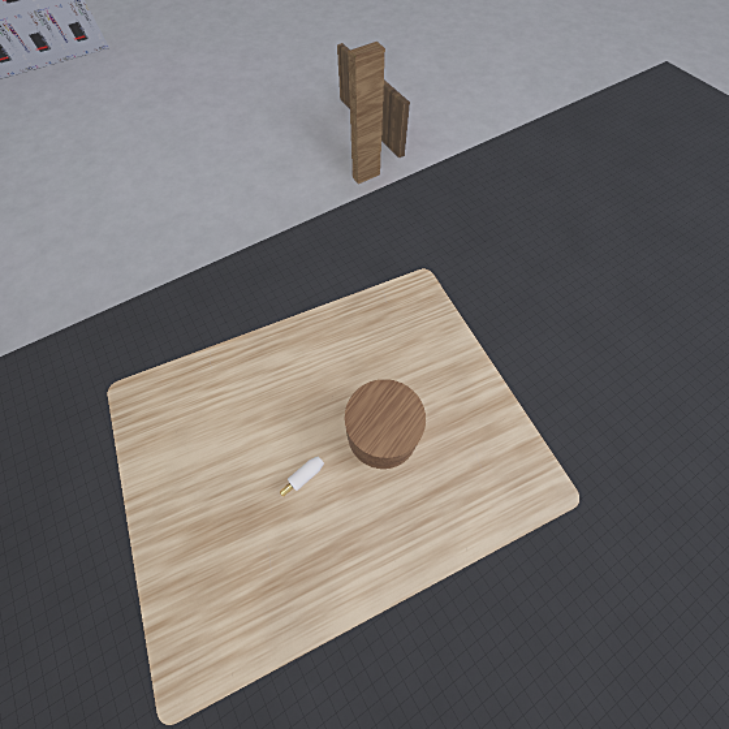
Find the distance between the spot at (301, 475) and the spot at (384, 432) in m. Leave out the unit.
0.079
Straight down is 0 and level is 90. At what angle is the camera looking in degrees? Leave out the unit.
25
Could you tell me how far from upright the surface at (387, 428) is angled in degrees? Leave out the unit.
90
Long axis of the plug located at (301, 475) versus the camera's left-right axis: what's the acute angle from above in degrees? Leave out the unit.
42
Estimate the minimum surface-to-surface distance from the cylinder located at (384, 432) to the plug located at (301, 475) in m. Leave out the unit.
0.026
